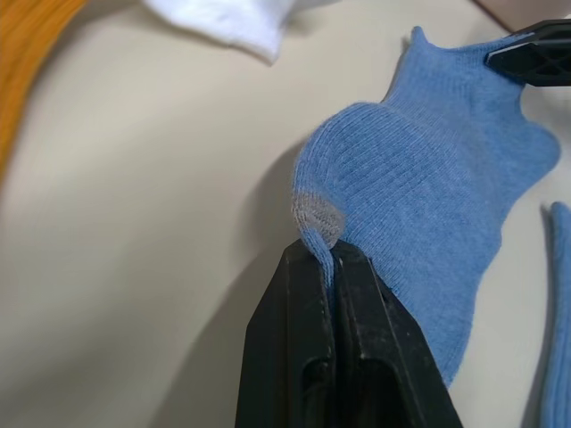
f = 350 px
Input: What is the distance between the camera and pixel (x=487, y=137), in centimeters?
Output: 17 centimeters.
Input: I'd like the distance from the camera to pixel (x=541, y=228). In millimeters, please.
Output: 171 millimeters.
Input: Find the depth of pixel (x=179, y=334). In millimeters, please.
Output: 84 millimeters.
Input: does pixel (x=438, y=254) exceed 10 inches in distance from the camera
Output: No.
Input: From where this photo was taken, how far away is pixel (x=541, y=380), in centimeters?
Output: 12 centimeters.
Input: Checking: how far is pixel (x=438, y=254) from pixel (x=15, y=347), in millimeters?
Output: 114 millimeters.
